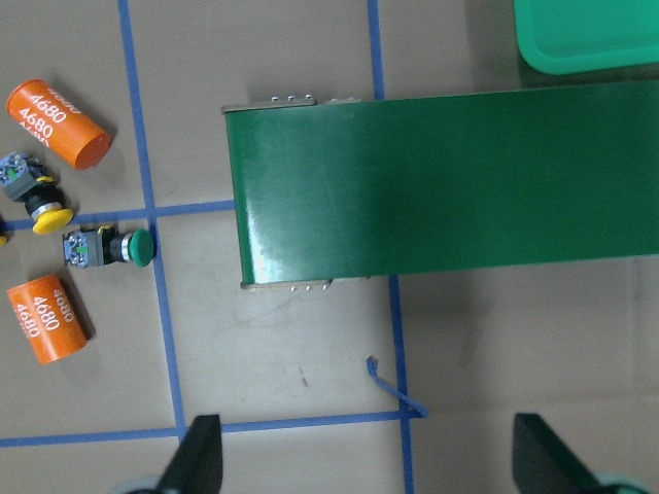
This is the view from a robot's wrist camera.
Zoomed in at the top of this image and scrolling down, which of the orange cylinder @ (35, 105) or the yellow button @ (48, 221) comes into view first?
The orange cylinder.
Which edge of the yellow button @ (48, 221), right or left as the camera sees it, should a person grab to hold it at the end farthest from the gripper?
Left.
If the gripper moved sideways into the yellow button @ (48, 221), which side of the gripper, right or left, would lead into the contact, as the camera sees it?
Left.
